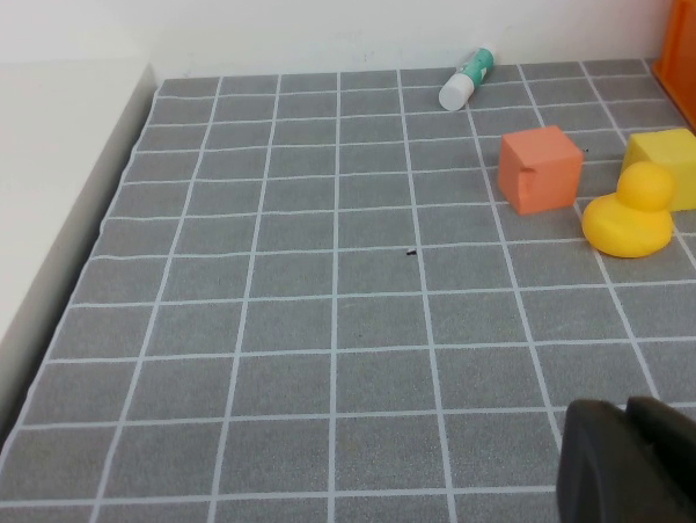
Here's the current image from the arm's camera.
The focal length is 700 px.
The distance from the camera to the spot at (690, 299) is 358 mm.
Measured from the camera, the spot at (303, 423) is 310 mm away.
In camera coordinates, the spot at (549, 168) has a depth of 401 mm.
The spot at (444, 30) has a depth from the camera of 563 mm.
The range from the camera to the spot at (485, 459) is 292 mm.
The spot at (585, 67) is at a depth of 561 mm.
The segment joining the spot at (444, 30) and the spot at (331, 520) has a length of 414 mm.
